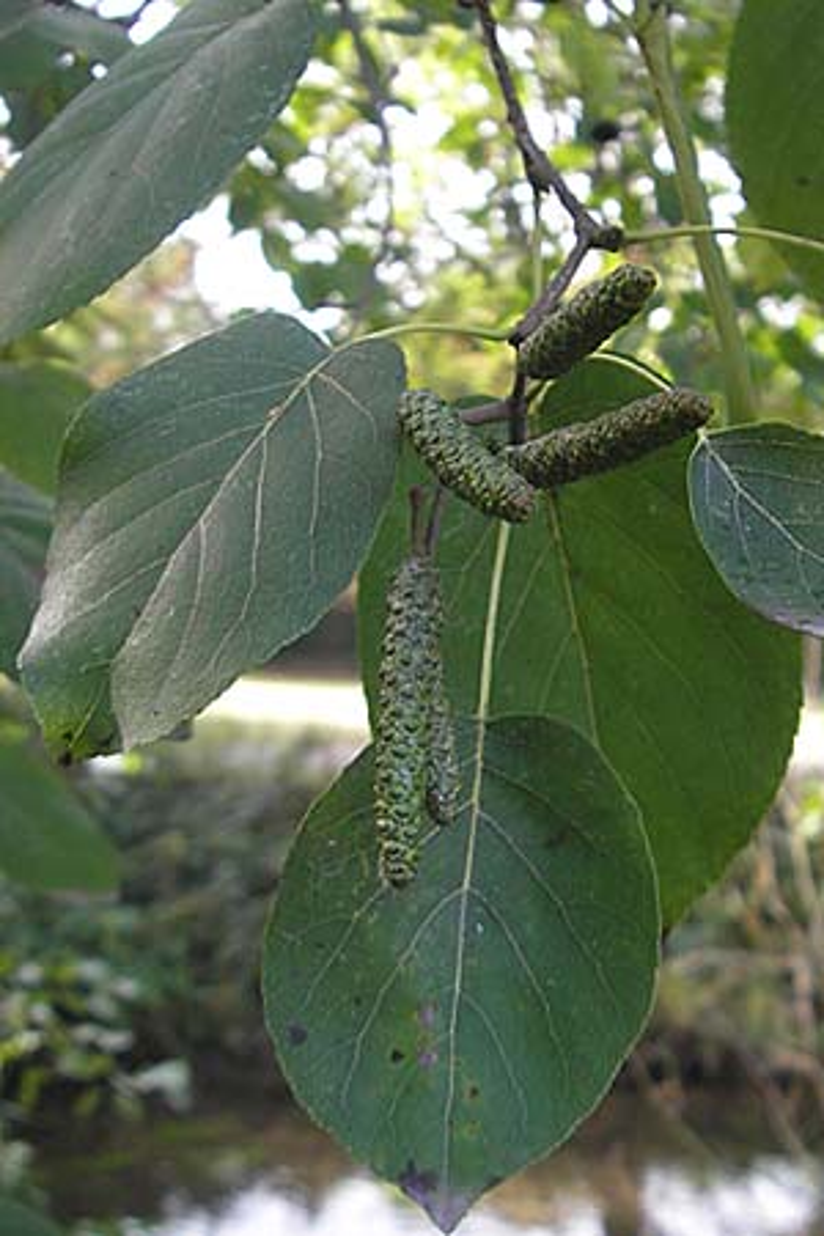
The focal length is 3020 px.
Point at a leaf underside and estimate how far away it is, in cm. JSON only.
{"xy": [619, 641], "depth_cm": 51.0}
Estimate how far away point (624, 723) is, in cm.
51.0
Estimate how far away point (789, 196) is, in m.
0.510
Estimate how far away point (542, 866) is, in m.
0.450
